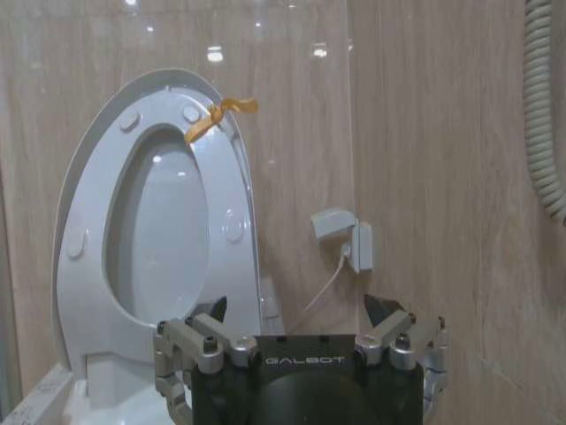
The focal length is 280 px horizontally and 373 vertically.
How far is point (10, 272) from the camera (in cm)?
81.5
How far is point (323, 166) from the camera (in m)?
0.843
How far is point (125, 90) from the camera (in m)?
0.613
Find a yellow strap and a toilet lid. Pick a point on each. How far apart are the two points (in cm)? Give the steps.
Yellow strap: at (203, 127), depth ≈ 57.0 cm
Toilet lid: at (156, 229), depth ≈ 59.2 cm
Offset across the image ≈ 18.8 cm
Depth offset = 59.2 - 57.0 = 2.2 cm
Total distance = sqrt(offset across the image^2 + depth offset^2) = sqrt(18.8^2 + 2.2^2) = 18.9 cm
